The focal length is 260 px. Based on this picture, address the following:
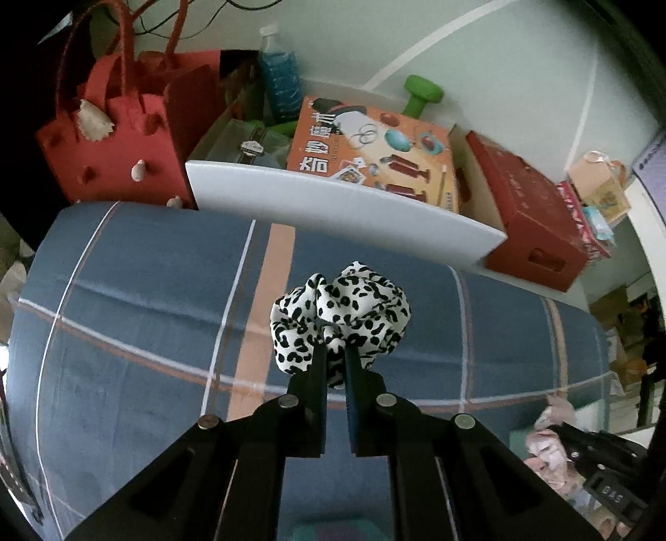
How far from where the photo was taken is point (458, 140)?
415mm

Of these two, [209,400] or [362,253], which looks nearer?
[209,400]

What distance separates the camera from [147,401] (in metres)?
0.156

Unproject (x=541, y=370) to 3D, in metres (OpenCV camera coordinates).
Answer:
(0.293, 0.117, 0.253)

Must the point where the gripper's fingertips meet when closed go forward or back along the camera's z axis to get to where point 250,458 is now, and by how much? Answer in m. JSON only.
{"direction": "back", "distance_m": 0.077}

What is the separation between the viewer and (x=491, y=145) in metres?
0.406

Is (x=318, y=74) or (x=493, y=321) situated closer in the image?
(x=493, y=321)

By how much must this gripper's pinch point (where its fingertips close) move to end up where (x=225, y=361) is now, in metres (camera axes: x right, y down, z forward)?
(-0.086, 0.026, 0.059)

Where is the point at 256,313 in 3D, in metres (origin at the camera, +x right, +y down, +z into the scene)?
(-0.065, 0.024, 0.212)

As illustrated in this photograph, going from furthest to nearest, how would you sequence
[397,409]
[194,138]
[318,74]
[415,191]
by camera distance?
[318,74] → [415,191] → [194,138] → [397,409]

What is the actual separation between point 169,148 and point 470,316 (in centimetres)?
38.4

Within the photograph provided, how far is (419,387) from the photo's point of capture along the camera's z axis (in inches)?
8.45

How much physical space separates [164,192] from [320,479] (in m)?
0.365

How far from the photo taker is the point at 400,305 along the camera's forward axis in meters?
0.133

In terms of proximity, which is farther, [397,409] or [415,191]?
[415,191]

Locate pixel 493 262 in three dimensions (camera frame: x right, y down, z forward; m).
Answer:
(0.275, -0.040, 0.373)

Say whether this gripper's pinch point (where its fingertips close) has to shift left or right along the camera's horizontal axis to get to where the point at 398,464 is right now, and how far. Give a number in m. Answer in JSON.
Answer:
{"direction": "right", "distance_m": 0.017}

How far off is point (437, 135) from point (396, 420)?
0.409 meters

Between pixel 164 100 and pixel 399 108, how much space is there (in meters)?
0.433

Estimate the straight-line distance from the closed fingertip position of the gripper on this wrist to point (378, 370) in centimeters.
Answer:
10.1

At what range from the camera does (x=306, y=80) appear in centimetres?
37.5

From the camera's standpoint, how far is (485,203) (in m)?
0.335

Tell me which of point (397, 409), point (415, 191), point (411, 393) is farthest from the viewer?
point (415, 191)

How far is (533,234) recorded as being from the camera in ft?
1.089

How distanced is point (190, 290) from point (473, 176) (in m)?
0.451

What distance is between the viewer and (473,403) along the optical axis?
217mm
